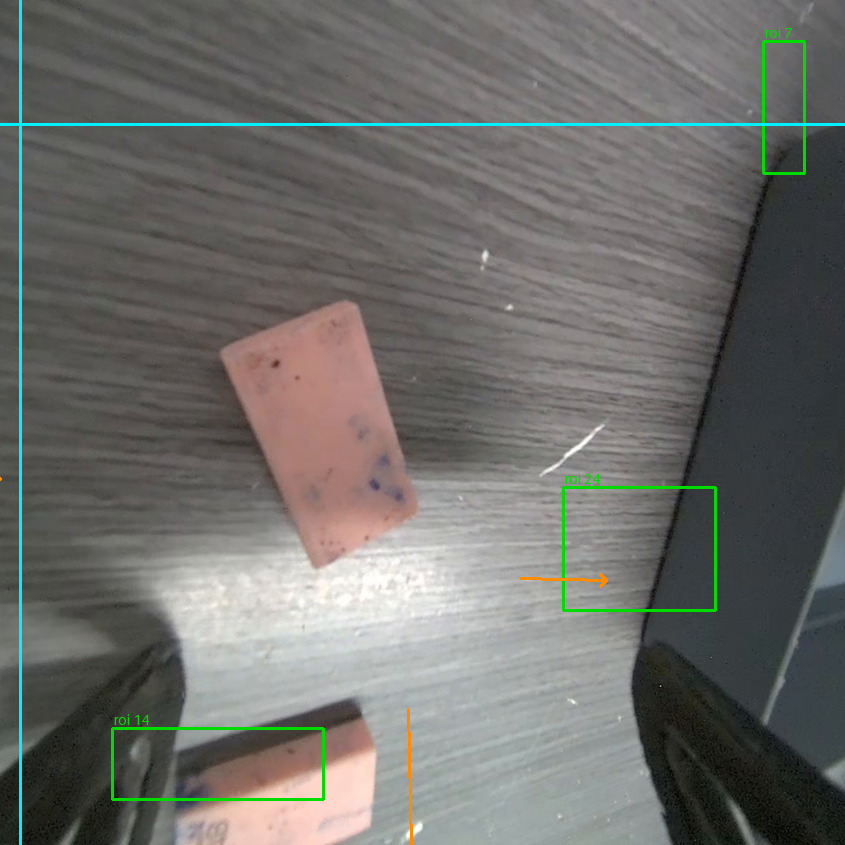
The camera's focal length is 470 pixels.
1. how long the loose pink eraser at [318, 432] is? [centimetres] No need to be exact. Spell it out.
four centimetres
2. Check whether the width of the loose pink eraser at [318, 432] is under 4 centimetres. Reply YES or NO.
YES
